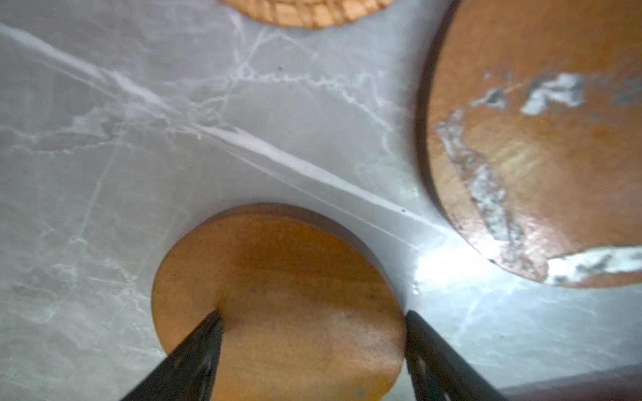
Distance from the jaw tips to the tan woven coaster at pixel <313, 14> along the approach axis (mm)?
about 19 mm
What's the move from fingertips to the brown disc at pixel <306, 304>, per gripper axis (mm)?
left 2 mm; up 13 mm; forward 0 mm
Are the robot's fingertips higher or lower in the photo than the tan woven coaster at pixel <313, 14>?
lower
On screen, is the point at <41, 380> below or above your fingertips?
below
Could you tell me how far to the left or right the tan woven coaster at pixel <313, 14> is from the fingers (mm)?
right 1 mm
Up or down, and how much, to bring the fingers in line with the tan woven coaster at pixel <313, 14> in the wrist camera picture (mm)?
up 103 mm
